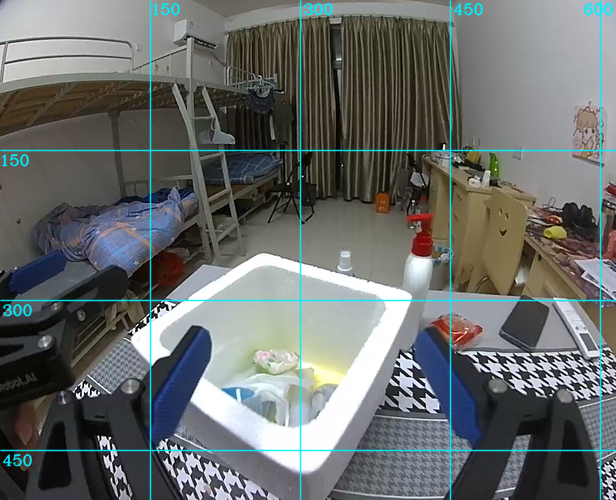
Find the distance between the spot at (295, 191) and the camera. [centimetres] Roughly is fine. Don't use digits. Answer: Three hundred seventeen centimetres.
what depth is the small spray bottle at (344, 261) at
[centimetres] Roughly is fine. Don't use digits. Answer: Thirty-seven centimetres.
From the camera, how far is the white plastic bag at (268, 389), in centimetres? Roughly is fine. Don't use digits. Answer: Twenty centimetres.
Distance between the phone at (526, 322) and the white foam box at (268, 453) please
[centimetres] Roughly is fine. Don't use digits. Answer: Forty-seven centimetres.
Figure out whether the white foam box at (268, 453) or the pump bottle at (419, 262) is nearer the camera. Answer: The white foam box.
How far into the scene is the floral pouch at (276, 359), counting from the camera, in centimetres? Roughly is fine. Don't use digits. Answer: Twenty-four centimetres.
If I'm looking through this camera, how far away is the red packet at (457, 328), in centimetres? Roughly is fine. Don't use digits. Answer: Thirty-five centimetres.
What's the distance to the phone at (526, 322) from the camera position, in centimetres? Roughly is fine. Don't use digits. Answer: Thirty-five centimetres.
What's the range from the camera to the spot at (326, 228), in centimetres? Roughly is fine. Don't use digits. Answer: Two hundred seventy-six centimetres.
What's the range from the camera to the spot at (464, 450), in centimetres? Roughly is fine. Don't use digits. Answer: Twenty centimetres.
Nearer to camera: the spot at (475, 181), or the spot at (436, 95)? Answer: The spot at (475, 181).
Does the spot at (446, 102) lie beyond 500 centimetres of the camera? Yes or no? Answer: No.
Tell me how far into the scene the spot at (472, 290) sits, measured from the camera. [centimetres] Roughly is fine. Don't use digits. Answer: One hundred thirty-two centimetres.
